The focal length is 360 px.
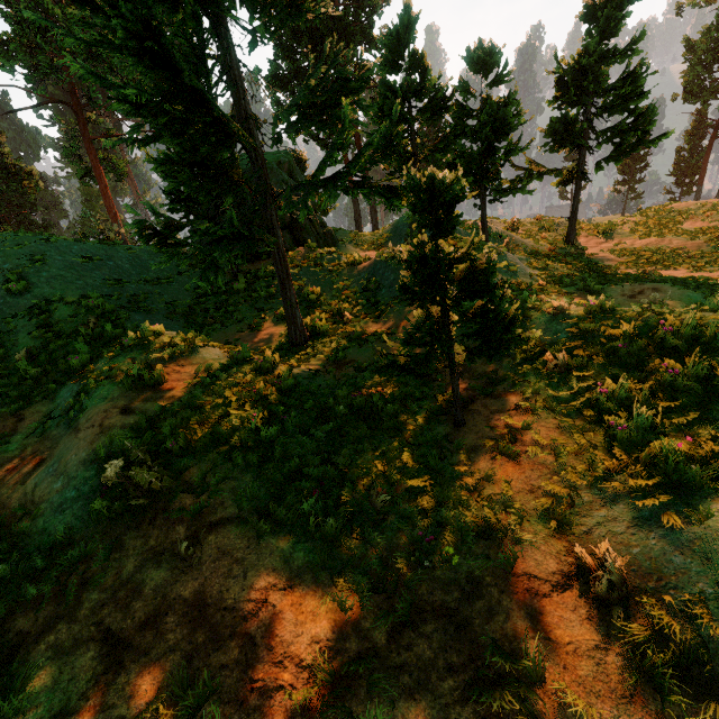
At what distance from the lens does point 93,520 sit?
4438 mm

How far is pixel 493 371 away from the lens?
22.1 ft

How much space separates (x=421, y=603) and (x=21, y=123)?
4165 inches

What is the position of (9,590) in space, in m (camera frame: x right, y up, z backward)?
(-3.92, -2.58, -4.02)

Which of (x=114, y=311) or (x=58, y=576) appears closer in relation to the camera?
(x=58, y=576)

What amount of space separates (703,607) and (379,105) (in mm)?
12217

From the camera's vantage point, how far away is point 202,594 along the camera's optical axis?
3.53 m

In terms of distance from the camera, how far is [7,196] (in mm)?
45250

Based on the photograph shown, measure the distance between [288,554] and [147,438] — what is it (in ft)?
8.92

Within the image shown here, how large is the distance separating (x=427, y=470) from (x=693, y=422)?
322cm

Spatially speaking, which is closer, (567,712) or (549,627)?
(567,712)

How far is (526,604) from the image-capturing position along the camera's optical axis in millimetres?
3240

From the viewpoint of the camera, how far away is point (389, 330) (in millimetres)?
9508

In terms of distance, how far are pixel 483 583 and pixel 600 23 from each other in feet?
73.4

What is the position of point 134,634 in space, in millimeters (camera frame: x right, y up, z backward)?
(-2042, -2491, -3260)

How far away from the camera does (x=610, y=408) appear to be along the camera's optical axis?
15.6 ft

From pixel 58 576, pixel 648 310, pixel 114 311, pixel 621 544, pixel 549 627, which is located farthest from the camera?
pixel 114 311

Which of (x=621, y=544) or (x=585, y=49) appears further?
(x=585, y=49)

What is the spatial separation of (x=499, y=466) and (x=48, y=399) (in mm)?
8932

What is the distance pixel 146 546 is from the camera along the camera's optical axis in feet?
13.4

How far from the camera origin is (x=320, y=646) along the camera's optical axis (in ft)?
10.2

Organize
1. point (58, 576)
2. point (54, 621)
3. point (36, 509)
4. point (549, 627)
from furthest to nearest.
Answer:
point (36, 509) → point (58, 576) → point (54, 621) → point (549, 627)

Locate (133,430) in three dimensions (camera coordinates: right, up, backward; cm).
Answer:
(-330, -104, -525)
